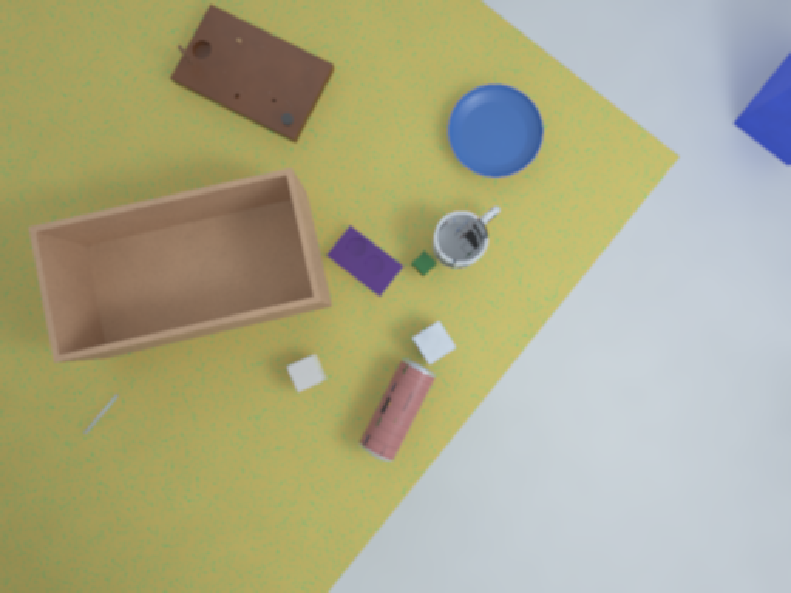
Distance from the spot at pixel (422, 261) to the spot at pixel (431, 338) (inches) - 4.3in
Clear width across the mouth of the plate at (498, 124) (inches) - 5.2in
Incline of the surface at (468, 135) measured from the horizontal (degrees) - 2 degrees
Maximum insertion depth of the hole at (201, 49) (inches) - 0.5in
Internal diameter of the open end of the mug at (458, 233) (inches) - 2.6in
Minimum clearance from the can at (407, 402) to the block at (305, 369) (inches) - 3.2in
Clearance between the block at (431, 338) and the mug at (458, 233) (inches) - 3.1in
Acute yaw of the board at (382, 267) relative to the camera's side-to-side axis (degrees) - 38 degrees
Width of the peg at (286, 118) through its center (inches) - 0.6in
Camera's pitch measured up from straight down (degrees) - 4 degrees
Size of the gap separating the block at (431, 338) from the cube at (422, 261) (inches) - 2.6in
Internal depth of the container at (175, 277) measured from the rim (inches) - 4.5in
